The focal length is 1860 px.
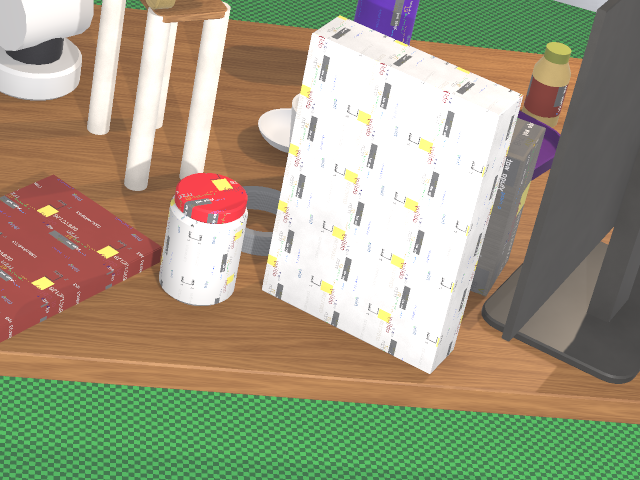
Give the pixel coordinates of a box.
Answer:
[388,191]

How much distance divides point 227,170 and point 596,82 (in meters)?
0.590

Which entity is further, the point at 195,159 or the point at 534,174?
the point at 534,174

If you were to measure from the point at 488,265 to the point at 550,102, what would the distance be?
37.8cm

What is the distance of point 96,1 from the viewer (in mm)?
4020

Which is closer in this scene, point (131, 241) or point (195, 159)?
point (131, 241)

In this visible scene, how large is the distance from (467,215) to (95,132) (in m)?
0.527

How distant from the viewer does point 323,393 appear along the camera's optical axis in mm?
1781

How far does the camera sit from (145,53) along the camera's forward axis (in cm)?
188.3

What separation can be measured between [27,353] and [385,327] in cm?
34.5

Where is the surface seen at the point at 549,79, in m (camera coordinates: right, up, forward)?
(0.271, 0.190, 2.199)

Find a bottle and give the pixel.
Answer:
(549, 84)

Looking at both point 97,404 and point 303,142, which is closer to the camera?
point 303,142

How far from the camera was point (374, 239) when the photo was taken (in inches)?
69.52

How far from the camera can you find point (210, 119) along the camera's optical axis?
6.442 ft

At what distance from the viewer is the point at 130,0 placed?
4.050 meters

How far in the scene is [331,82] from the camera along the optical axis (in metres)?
1.714

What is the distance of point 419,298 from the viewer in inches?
69.62

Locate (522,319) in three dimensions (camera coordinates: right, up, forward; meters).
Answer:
(0.183, -0.072, 1.681)
